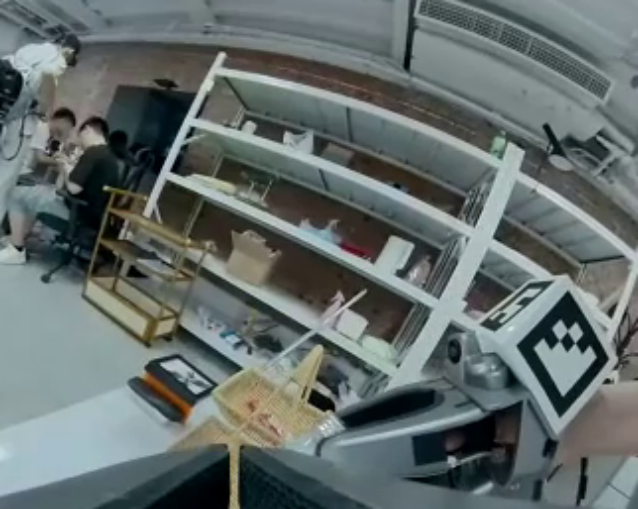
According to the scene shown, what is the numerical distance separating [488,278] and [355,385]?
1.229 m

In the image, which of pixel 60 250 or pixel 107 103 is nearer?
pixel 60 250

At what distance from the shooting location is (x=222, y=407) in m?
0.384

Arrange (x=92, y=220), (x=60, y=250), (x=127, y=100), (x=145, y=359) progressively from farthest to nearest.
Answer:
(x=127, y=100) → (x=60, y=250) → (x=92, y=220) → (x=145, y=359)

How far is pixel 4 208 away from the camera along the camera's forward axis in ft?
4.335

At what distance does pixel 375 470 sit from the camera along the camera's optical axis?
15.5 centimetres

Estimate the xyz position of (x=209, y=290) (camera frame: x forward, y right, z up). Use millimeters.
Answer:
(2378, -912, -292)

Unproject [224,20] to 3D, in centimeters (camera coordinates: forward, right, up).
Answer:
(276.8, -84.2, 256.0)

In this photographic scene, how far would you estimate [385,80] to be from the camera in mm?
2426

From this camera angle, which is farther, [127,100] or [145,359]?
[127,100]

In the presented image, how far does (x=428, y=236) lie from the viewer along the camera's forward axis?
2.140 metres

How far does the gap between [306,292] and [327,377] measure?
0.654 meters

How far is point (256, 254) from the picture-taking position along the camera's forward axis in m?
1.698

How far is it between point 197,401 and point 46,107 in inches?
84.57

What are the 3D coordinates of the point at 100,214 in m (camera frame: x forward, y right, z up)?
(1.654, -1.428, 0.314)

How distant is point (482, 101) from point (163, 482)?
2.781 m

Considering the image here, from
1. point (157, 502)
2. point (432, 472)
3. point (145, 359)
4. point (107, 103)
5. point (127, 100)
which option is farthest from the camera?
point (107, 103)

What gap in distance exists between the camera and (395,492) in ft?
0.246

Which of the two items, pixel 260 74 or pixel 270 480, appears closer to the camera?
pixel 270 480

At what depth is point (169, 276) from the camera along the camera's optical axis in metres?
1.522

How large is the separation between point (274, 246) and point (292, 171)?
1.933 feet

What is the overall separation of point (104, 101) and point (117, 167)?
2124 millimetres

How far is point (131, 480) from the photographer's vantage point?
5.7 centimetres
